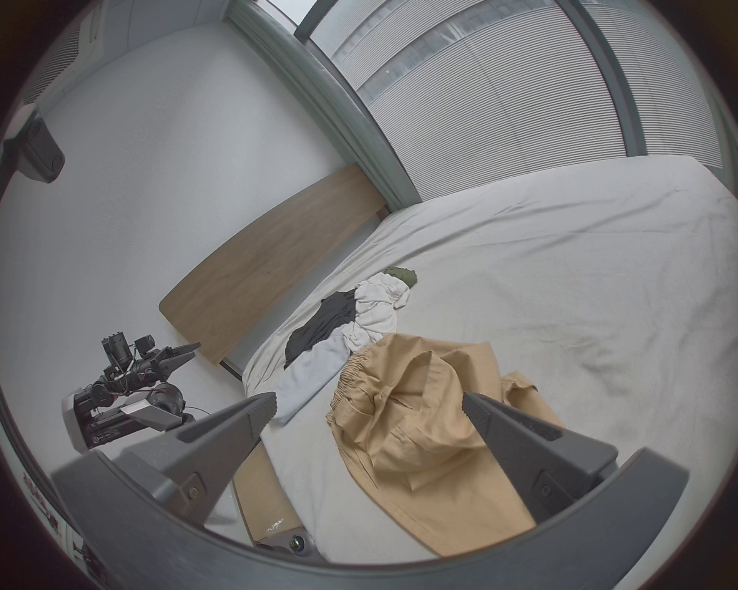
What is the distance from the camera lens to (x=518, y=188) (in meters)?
0.653

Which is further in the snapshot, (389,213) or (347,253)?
(389,213)

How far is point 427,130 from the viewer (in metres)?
0.984

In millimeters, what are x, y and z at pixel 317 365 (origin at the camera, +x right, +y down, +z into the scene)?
(-137, 189, 513)

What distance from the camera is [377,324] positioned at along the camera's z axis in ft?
1.628

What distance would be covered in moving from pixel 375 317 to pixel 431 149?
1193mm

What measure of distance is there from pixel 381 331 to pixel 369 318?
0.057 meters

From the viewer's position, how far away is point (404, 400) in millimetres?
289

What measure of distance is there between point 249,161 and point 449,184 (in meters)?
1.249

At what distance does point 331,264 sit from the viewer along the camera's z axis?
1.235 m

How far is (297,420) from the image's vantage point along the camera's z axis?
41.0cm

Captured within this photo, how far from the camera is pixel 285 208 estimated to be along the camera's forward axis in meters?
1.004

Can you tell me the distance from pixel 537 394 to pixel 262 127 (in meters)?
1.674

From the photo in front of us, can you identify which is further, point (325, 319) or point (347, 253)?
point (347, 253)

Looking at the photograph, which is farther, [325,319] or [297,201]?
[297,201]

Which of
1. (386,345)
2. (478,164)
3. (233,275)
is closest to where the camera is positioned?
(386,345)

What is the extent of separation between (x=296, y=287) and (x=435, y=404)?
3.314 ft

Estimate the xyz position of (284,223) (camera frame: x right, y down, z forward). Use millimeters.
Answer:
(-455, -392, 999)

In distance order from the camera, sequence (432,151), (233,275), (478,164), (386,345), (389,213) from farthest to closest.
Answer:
(389,213), (432,151), (478,164), (233,275), (386,345)

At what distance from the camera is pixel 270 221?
0.958 m

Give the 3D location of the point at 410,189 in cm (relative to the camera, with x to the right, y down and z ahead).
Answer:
(29.2, -73.3, 126.0)

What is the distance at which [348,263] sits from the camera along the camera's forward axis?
106.9cm

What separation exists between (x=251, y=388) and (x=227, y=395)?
1.310 ft
